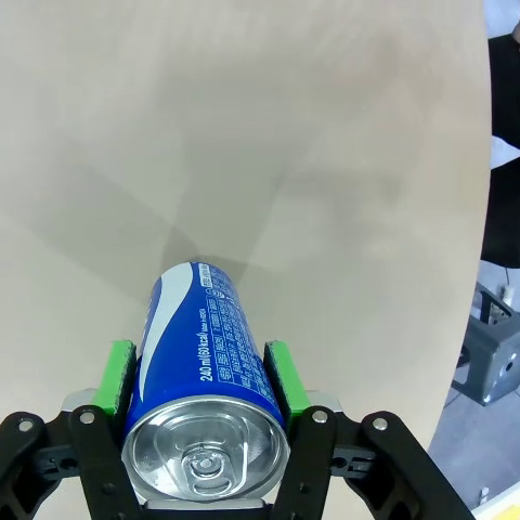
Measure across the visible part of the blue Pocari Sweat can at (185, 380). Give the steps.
Actual size ≈ 4.2 cm
Edge pixels: (136, 377), (270, 386)
Apparent size = √((270 - 136)² + (386 - 377)²) = 134 px
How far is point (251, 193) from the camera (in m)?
0.234
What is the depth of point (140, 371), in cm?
12.6
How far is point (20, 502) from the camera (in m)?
0.081
